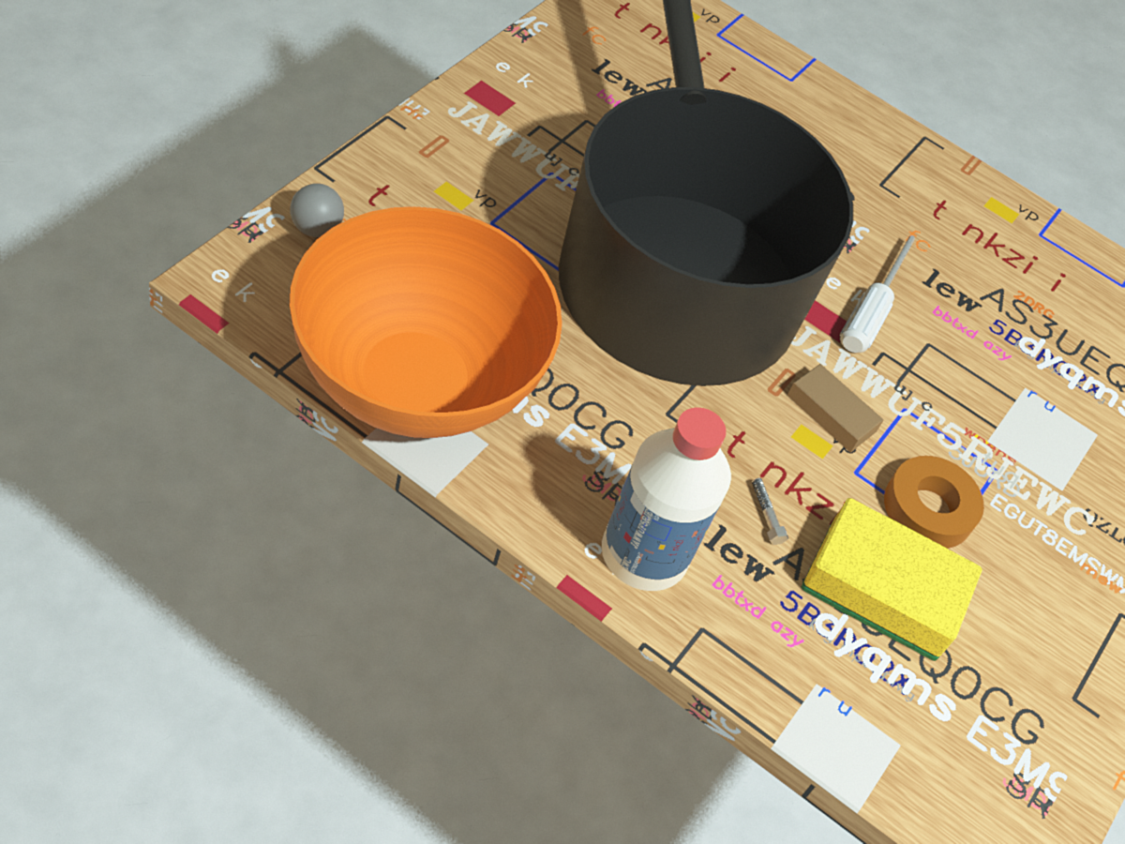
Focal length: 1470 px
Comparing the spot at (990, 36) and the block @ (835, 407), the more distant object is the spot at (990, 36).
The distance from the block @ (835, 407) to the spot at (565, 477) is 21.4 centimetres.
In this image, the depth of the bowl @ (424, 320) is roughly 106.7 centimetres.
From the lens, the sponge @ (892, 580) is about 97.7 centimetres away.
The spot at (742, 270) appears at a camera distance of 116.3 centimetres.
The distance from the camera to the spot at (733, 474) is 104.7 centimetres.
Relative to the camera, the spot at (225, 357) sits at a depth of 104.9 centimetres.
